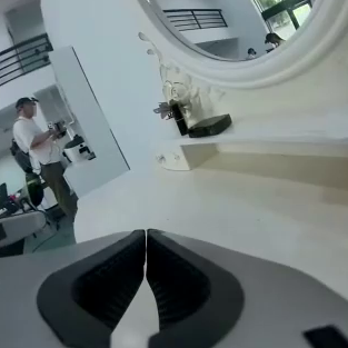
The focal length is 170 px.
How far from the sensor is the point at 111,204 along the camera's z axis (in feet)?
1.43

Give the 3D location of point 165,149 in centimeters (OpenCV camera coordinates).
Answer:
(-2.3, -6.5, 44.1)

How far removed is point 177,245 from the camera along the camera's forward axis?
9.4 centimetres

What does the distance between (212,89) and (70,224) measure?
97.06 inches

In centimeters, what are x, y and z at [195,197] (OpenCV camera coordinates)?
(4.0, 4.4, 32.0)

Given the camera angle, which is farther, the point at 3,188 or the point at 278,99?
the point at 3,188

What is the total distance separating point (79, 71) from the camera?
1.25 metres

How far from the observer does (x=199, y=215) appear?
0.27 meters

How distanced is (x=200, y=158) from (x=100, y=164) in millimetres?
1339

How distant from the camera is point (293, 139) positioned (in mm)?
174

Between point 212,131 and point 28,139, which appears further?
point 28,139

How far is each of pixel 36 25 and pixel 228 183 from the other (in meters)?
5.45

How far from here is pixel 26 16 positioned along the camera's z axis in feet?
6.69

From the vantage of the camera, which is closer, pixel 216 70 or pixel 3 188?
pixel 216 70

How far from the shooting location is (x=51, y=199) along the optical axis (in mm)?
2311

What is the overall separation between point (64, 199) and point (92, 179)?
855 millimetres

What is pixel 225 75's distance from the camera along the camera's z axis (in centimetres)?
29.7

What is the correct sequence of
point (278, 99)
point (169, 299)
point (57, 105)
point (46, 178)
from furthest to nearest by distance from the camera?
point (57, 105), point (46, 178), point (278, 99), point (169, 299)

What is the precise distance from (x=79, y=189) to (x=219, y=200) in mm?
1514

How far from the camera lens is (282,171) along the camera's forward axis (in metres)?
0.27

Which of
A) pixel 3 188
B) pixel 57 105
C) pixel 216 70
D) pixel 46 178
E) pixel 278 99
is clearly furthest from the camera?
pixel 57 105

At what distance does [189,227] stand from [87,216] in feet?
1.00

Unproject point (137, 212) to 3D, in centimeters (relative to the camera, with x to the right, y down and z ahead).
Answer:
(-7.7, 8.3, 35.4)
